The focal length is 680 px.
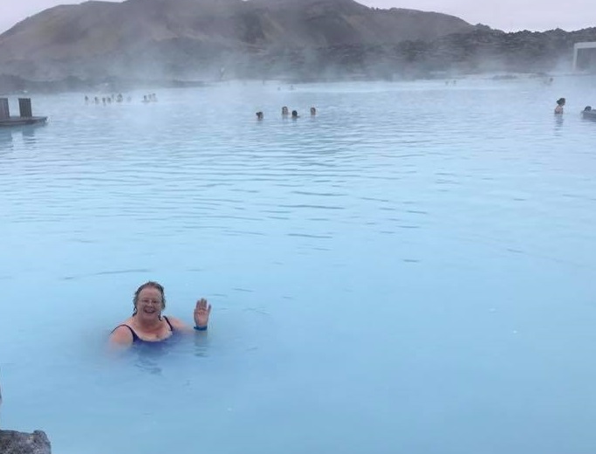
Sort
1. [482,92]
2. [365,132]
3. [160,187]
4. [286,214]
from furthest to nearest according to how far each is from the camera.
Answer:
[482,92] > [365,132] > [160,187] > [286,214]

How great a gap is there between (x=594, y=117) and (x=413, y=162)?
34.4ft

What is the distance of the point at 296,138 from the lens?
65.4 feet

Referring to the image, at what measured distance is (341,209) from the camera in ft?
34.4

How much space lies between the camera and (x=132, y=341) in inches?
218

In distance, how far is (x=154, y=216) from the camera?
10463 millimetres

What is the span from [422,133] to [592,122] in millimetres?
5818

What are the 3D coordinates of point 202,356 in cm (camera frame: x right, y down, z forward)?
(-79, 107, 563)

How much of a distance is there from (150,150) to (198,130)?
5.42m

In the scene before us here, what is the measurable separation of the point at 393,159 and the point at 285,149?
133 inches

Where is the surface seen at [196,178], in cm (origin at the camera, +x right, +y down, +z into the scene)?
(-200, -96, 1348)

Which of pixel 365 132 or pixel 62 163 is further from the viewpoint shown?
pixel 365 132

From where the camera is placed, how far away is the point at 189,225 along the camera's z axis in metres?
9.89

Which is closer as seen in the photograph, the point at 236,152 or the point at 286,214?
the point at 286,214

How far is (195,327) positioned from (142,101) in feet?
139

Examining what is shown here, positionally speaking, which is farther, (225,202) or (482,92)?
(482,92)

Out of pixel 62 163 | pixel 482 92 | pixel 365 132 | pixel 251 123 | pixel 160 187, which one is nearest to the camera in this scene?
pixel 160 187

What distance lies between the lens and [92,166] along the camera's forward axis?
15579 millimetres

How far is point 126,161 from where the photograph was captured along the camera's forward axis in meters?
16.1

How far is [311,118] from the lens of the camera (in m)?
26.9

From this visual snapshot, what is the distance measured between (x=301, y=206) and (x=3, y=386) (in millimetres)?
6067

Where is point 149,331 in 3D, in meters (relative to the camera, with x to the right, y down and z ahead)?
(-1.21, 0.85, 5.56)

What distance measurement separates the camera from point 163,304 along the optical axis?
537cm
